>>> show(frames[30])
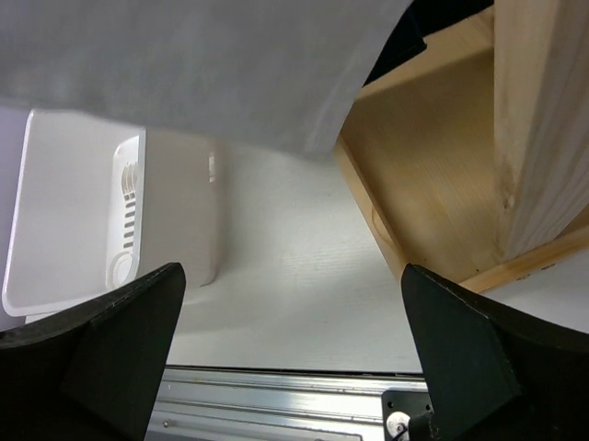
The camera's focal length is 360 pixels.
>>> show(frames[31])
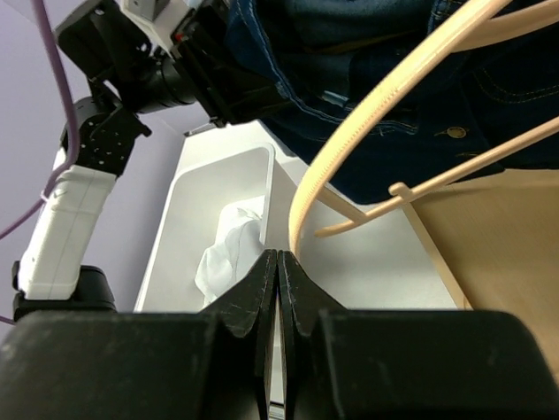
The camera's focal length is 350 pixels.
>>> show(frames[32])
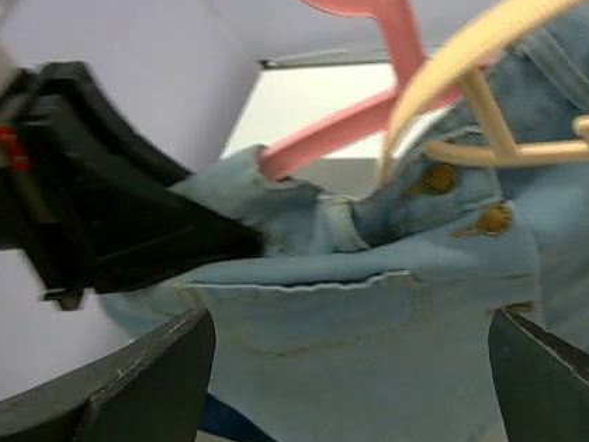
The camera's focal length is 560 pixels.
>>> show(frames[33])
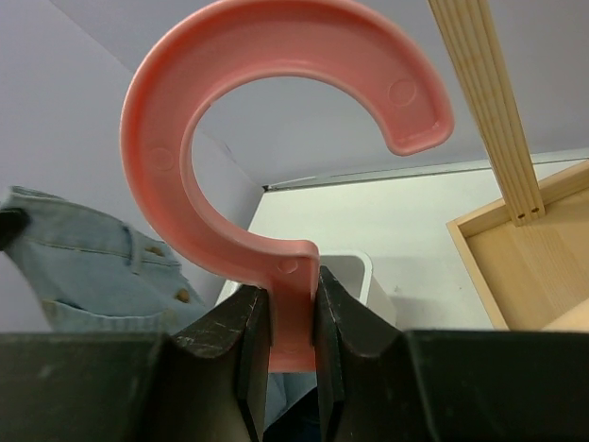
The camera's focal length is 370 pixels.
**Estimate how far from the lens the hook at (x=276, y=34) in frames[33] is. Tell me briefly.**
The hook at (x=276, y=34) in frames[33] sits about 7.8 centimetres away.

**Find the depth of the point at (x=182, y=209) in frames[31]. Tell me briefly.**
Looks like 76.1 centimetres.

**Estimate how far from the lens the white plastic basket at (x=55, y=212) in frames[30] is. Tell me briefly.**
58.2 centimetres or so.

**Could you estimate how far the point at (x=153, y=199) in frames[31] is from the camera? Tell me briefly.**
107.6 centimetres from the camera.

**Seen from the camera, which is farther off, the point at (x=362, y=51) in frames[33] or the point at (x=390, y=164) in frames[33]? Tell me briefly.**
The point at (x=390, y=164) in frames[33], it's more distant.

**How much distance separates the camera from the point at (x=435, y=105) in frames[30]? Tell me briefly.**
43.8 centimetres or so.

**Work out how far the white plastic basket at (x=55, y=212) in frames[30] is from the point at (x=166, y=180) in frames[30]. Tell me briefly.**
My estimate is 26.0 centimetres.

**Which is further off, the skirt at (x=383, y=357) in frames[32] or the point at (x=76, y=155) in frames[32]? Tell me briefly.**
The skirt at (x=383, y=357) in frames[32] is the farther one.

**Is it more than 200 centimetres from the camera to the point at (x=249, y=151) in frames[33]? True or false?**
False.

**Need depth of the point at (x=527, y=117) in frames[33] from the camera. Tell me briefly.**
Roughly 61.7 centimetres from the viewpoint.

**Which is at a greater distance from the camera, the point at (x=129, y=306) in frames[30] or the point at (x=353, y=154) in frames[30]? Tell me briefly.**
That's the point at (x=353, y=154) in frames[30].

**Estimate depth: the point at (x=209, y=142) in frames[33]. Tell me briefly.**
It's roughly 101.3 centimetres from the lens.

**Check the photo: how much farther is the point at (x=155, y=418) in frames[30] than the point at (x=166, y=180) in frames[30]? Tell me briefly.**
About 8.4 centimetres.

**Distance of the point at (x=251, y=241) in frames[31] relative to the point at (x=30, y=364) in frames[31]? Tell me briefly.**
About 57.6 centimetres.

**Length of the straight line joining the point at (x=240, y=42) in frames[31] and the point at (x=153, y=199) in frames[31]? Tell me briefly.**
It's about 87.2 centimetres.

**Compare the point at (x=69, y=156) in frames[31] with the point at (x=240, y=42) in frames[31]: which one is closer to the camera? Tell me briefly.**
The point at (x=240, y=42) in frames[31].

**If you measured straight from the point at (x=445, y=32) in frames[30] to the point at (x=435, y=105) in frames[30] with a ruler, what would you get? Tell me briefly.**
Estimated: 9.8 centimetres.

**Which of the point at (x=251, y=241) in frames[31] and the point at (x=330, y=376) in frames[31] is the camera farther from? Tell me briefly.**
The point at (x=251, y=241) in frames[31] lies farther out.

